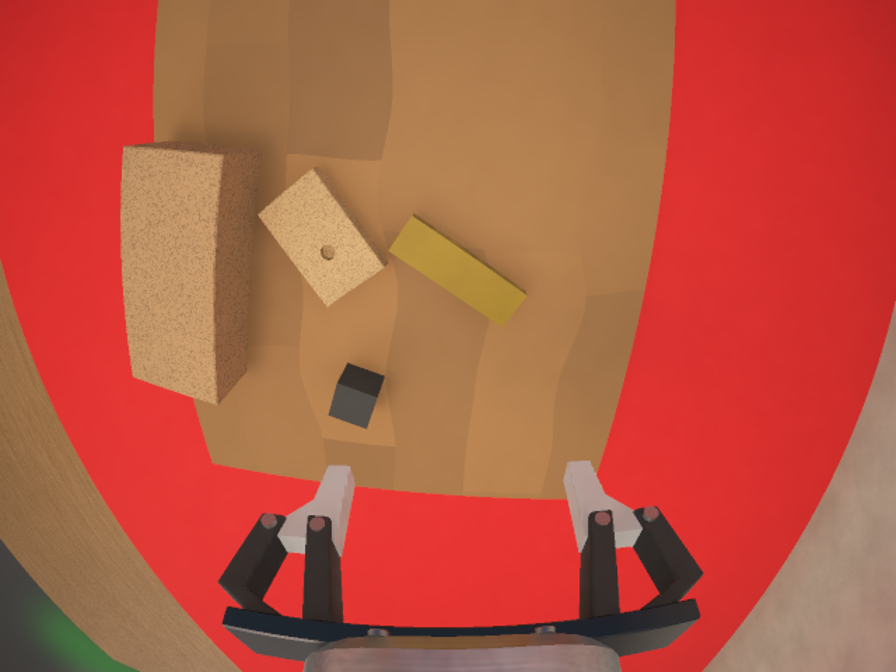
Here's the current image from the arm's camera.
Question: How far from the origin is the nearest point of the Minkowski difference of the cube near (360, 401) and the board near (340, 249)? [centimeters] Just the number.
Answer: 4

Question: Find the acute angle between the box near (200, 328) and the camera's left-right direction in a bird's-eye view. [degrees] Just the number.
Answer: 77

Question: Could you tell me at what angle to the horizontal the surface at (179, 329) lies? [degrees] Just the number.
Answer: 0

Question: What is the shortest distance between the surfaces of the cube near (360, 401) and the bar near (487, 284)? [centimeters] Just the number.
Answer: 7

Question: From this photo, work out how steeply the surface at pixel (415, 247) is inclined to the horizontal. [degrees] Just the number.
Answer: 0

